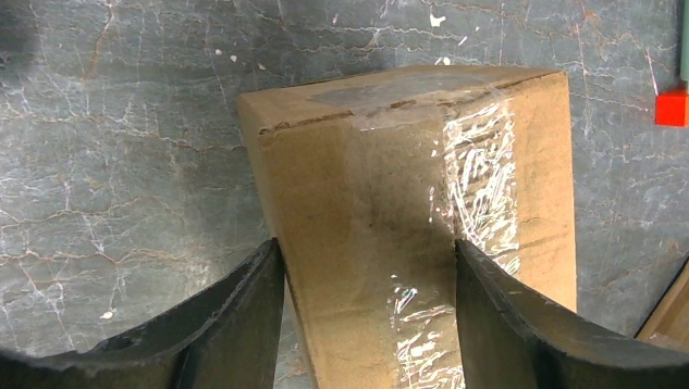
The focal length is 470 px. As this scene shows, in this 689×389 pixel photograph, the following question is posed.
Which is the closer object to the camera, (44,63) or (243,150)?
(44,63)

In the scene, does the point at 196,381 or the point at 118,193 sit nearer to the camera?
the point at 196,381

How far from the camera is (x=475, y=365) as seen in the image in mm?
113

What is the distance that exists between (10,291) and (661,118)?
0.455m

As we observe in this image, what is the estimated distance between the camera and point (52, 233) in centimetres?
20.6

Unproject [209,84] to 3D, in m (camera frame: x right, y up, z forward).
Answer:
(-0.062, 0.051, 0.220)

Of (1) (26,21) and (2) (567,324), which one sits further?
(1) (26,21)

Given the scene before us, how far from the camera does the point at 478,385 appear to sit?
110 mm

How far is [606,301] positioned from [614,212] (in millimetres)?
85

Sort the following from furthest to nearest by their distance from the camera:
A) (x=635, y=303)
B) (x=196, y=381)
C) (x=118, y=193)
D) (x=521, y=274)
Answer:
(x=635, y=303) > (x=118, y=193) > (x=521, y=274) > (x=196, y=381)

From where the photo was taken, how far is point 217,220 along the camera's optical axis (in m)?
0.236

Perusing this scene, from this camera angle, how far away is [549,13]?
303mm

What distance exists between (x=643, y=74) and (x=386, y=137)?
34.0cm

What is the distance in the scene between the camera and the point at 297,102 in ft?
0.534

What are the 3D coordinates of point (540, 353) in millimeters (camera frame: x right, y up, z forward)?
(29, -24, 69)

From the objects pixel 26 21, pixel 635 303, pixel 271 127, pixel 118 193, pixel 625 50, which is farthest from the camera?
pixel 635 303

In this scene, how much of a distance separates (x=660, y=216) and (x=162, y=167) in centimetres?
42.6

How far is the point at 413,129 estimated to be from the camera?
126mm

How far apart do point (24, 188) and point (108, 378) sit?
0.183m

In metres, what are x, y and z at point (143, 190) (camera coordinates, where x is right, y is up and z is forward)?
(-0.090, 0.002, 0.218)

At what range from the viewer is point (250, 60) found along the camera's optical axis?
0.742ft

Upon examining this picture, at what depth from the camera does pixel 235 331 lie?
93mm

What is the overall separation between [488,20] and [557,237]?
0.178 m
